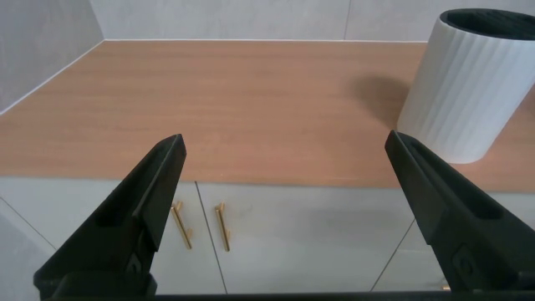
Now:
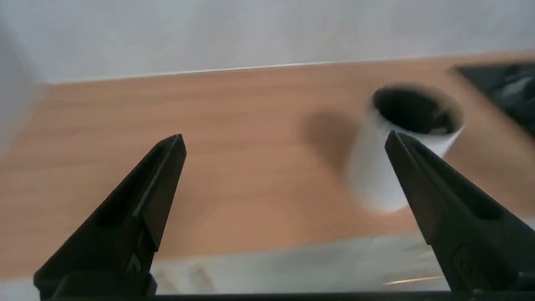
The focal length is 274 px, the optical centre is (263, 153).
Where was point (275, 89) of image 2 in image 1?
[323, 57]
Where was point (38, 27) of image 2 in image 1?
out of view
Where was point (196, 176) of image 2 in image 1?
[233, 112]
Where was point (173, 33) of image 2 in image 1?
out of view
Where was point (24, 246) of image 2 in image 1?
[52, 149]
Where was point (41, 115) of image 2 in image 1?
[95, 61]
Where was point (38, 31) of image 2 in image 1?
out of view
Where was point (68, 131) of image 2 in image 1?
[116, 72]
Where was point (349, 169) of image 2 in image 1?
[405, 116]
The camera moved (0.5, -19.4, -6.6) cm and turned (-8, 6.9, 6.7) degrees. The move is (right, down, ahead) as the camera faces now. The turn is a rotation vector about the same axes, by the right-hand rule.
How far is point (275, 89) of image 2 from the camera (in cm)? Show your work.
In image 1: (323, 57)
Lens distortion: small
With the camera's turn undone = (323, 57) rotated by (8, -6.9, -6.7) degrees = (277, 9)
Parallax in y = 9 - 89 = -80 px
Pixels from centre = 9 - 153 = -144 px
Depth = (focal length * move down - pixels from centre * move ahead) / parallax = (274 * (-19.4) - (-144) * (-6.6)) / (-80) = (-5315.6 - 950.4) / (-80) = -6266 / (-80) = 78.3 cm
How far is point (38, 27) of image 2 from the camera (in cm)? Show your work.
In image 1: out of view, so can't triangulate
Estimated depth ≈ 69.9 cm
